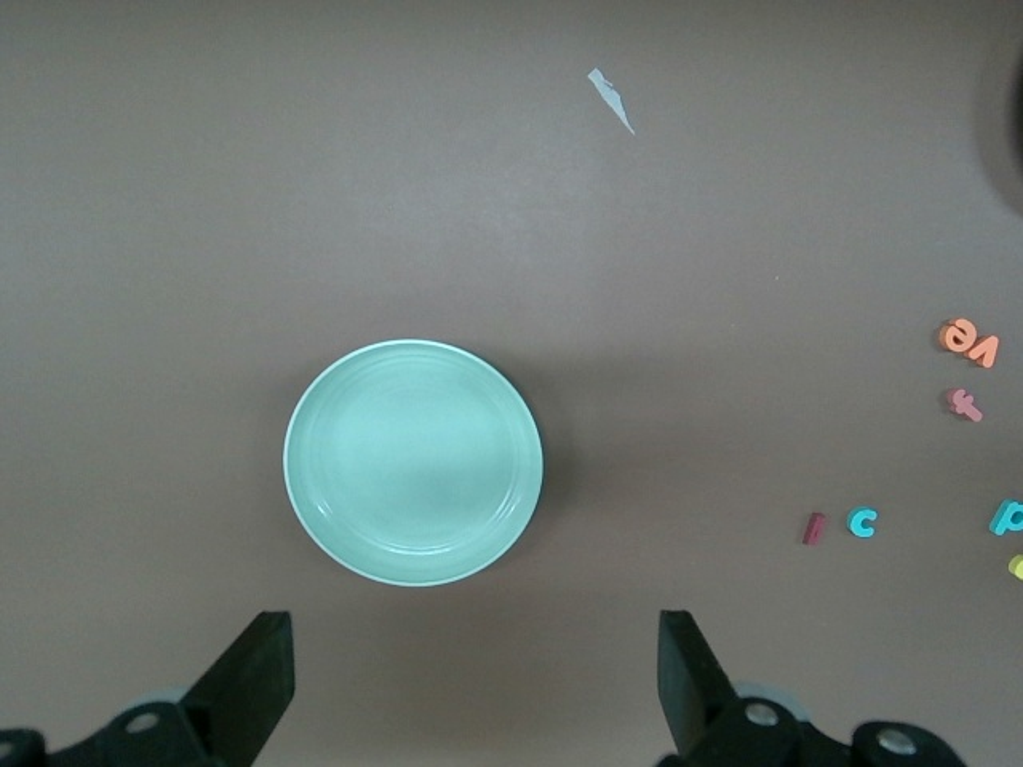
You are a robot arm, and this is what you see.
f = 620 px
Give me the width of the green plate at pixel (413, 456), please. (in inches)
7.7 inches.
camera to the green plate at pixel (413, 456) distance pls
(in inches)
19.5 inches.
